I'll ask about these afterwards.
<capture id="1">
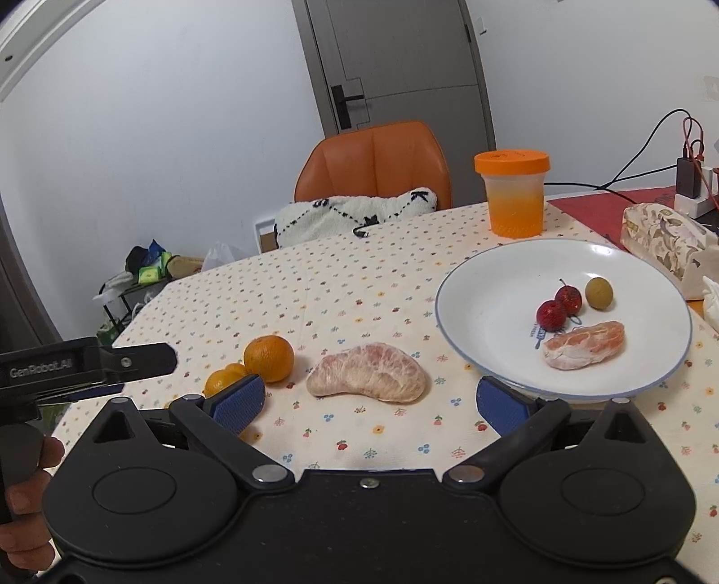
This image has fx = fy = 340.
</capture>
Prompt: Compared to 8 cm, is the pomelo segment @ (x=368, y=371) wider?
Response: No.

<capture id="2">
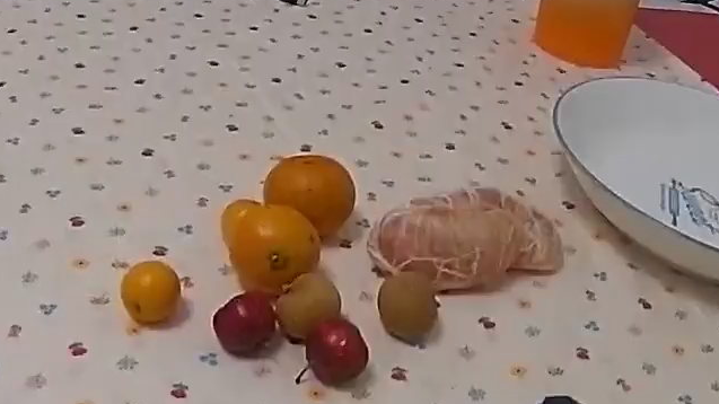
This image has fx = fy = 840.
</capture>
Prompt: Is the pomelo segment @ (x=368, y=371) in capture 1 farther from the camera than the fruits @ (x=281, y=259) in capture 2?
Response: No.

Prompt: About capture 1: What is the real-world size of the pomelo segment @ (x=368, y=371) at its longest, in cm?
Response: About 8.6 cm.

